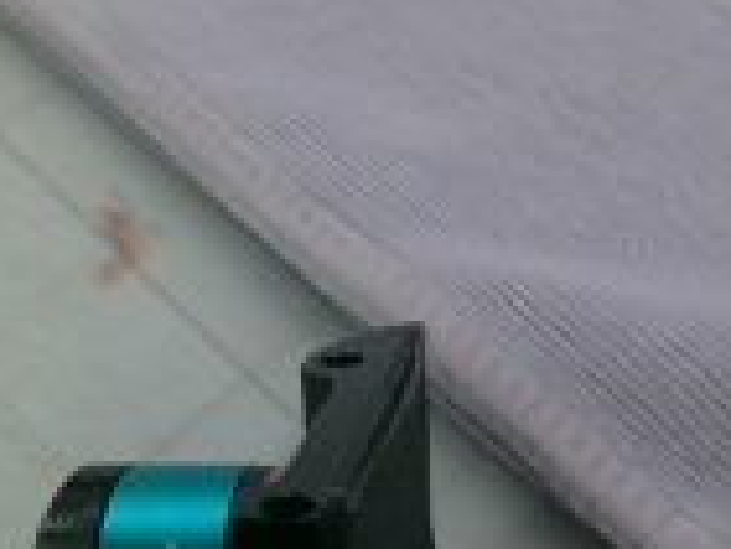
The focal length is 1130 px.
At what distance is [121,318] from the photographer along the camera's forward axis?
0.420 feet

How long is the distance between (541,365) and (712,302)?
0.84 inches

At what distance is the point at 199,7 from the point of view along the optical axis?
0.505 ft

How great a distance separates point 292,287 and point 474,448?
2.8 cm

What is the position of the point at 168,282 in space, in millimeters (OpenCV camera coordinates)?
(-21, 1, 130)

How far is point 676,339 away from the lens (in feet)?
0.398

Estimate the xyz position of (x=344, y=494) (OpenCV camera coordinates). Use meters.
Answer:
(-0.001, 0.014, 0.070)

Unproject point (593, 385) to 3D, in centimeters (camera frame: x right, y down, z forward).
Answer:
(2.5, 1.2, 11.9)

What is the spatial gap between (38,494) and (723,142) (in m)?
0.088

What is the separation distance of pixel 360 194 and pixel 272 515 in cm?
7.0

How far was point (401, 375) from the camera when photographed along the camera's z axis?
0.285 ft

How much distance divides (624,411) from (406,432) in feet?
0.133

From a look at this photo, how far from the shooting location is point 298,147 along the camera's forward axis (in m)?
0.140

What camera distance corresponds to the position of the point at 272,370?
0.403 ft

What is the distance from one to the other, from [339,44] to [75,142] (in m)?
0.035

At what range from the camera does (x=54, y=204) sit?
137 mm

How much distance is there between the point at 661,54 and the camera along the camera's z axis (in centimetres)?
14.5

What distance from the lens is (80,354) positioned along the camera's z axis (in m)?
0.126
